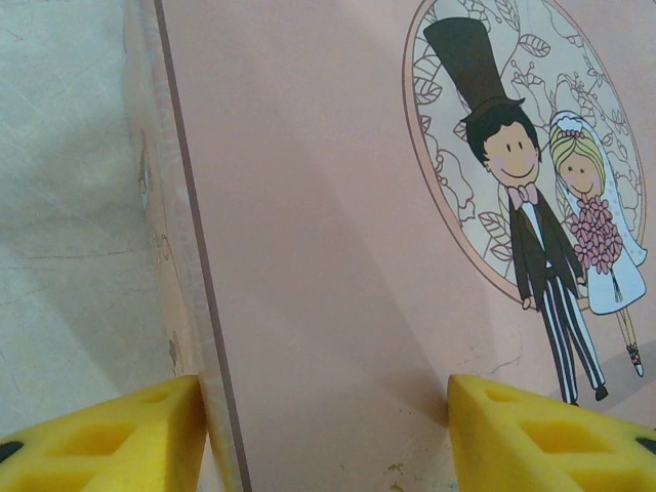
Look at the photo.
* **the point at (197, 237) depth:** 7.8 centimetres
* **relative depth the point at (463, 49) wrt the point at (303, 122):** 2.8 centimetres
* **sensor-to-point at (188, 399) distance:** 8.2 centimetres
